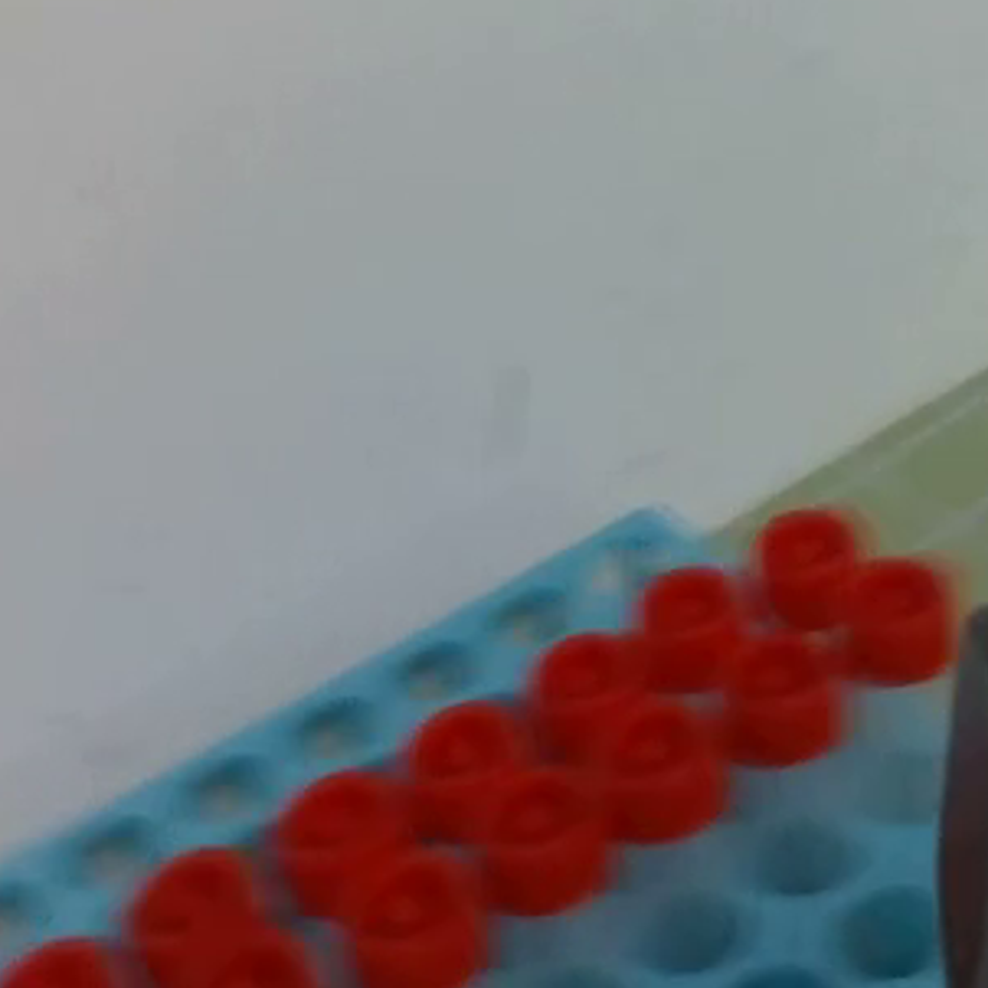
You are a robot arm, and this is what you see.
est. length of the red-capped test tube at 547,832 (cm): 3.9
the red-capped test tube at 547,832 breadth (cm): 2.6
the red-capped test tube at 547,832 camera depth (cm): 43.0
